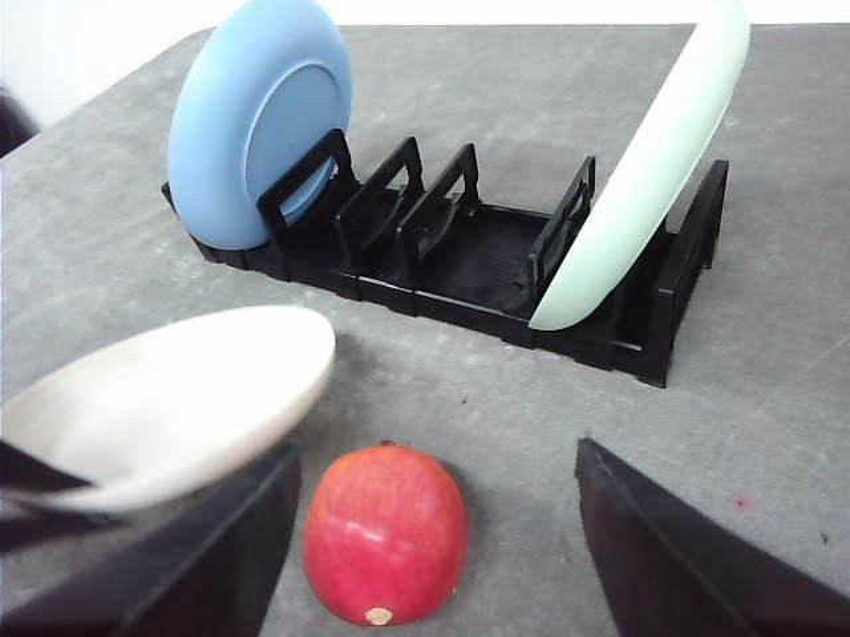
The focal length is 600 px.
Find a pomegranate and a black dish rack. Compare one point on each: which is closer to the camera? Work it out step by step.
Pomegranate: pixel (387, 534), depth: about 25.3 cm
Black dish rack: pixel (465, 252), depth: about 45.9 cm
Comparison: 25.3 < 45.9
Closer to the camera: pomegranate
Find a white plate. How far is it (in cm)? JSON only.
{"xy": [160, 397], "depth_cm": 38.4}
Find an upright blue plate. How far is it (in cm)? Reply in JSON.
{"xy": [260, 118], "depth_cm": 40.3}
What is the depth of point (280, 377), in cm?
36.8
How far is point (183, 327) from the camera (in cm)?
41.3
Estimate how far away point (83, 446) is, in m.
0.349
